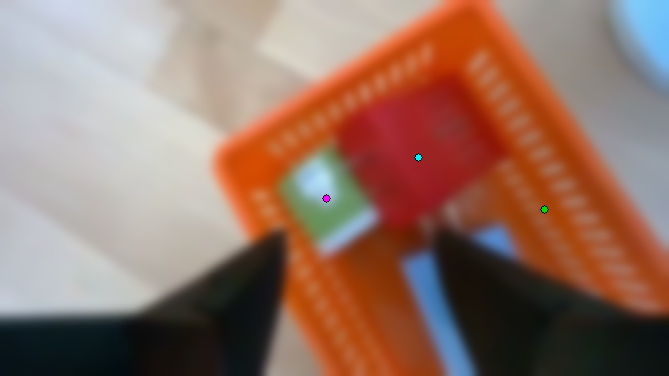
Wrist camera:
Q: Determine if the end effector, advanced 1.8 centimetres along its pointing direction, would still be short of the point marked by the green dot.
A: yep
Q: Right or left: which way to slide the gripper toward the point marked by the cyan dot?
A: right
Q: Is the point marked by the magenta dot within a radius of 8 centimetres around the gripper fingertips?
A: yep
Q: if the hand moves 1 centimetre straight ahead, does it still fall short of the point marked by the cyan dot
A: yep
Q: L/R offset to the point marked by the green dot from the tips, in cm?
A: 7.7 centimetres to the right
